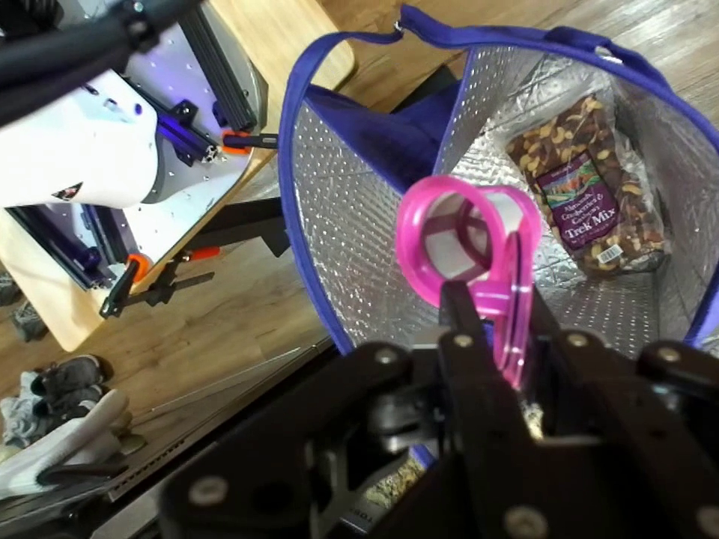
The pink bottle at (410,243) is how far from the camera?
Approx. 17.1cm.
The trek mix packet at (585,209) is how far from the camera?
Approx. 60.5cm.
The spot at pixel (118,108) is how far from the camera?
Approx. 72.1cm.
The spot at pixel (576,108) is how far from the camera?
Approx. 57.4cm.
The spot at pixel (573,233) is how far from the camera?
Approx. 62.0cm.
The spot at pixel (211,454) is how far from the camera?
Approx. 9.3cm.
The spot at pixel (425,174) is less than 23cm from camera, true? Write 1 for yes and 0 for no.
0
